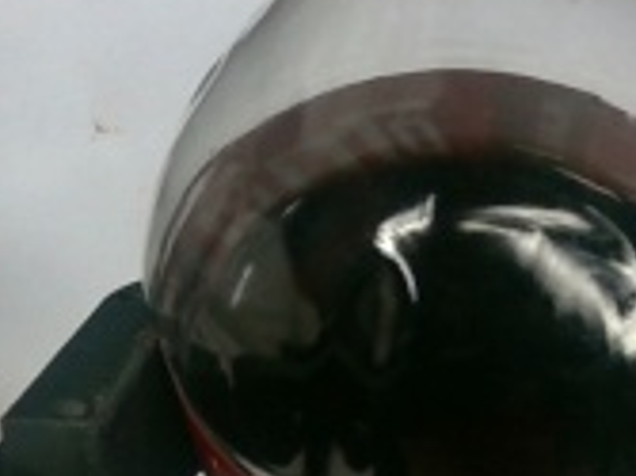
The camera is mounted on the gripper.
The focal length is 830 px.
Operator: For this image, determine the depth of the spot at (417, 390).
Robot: 0.066m
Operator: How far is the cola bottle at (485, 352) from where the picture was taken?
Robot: 0.064m
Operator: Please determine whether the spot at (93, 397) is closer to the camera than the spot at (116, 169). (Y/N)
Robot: Y
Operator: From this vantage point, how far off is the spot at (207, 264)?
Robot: 0.074m
